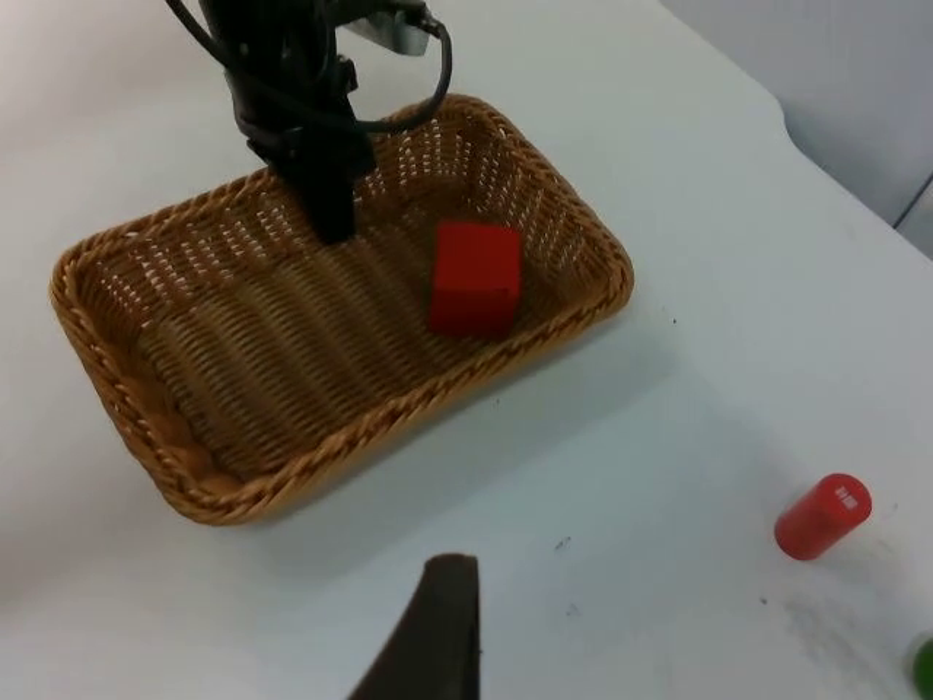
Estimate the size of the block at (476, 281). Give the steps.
Actual span ~ 6.7 cm
Edge pixels: (471, 336), (482, 224)
Span in the image = sqrt((482 - 471)**2 + (336 - 224)**2) = 113 px
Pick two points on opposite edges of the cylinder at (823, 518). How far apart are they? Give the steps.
Actual span ~ 2.7 cm
Edge pixels: (804, 496), (840, 537)
Span in the image = sqrt((840 - 804)**2 + (537 - 496)**2) = 55 px
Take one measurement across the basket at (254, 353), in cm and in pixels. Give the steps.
Actual span ~ 29.5 cm
Edge pixels: (108, 413), (560, 177)
Span in the image = sqrt((560 - 108)**2 + (413 - 177)**2) = 510 px
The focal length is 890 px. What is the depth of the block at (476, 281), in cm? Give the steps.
Distance = focal length * actual span / span in the image = 890 * 6.7 / 113 = 52.8 cm
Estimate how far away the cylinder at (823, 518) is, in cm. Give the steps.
Distance = focal length * actual span / span in the image = 890 * 2.7 / 55 = 43.7 cm
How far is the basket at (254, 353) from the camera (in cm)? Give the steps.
Distance = focal length * actual span / span in the image = 890 * 29.5 / 510 = 51.5 cm
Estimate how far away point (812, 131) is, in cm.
68.6
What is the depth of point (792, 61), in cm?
67.0
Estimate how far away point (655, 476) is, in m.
0.52
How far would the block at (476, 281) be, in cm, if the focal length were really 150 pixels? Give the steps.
Distance = focal length * actual span / span in the image = 150 * 6.7 / 113 = 8.9 cm
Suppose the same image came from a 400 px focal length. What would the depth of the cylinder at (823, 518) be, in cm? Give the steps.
Distance = focal length * actual span / span in the image = 400 * 2.7 / 55 = 19.6 cm
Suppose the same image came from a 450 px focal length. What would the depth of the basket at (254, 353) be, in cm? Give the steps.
Distance = focal length * actual span / span in the image = 450 * 29.5 / 510 = 26.0 cm
